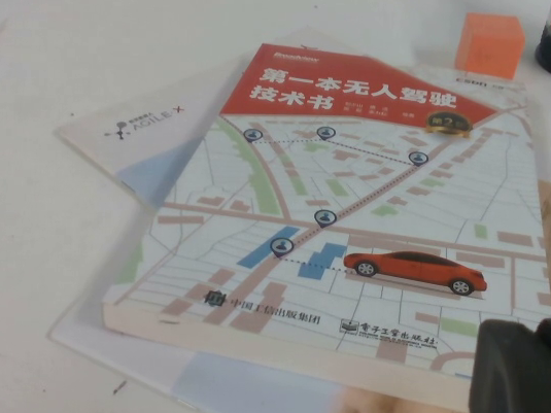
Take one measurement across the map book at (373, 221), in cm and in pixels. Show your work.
Real size: about 18.7 cm
Endpoints: (180, 177), (545, 261)
Size in pixels = sqrt((545 - 180)^2 + (261 - 177)^2) = 375 px
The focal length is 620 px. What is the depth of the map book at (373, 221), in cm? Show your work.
Depth = focal length * real size / size in pixels = 620 * 18.7 / 375 = 30.9 cm
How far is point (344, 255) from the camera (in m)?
0.288
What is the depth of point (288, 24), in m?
0.519
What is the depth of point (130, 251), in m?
0.310
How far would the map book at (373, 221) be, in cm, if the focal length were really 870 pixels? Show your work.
Depth = focal length * real size / size in pixels = 870 * 18.7 / 375 = 43.4 cm
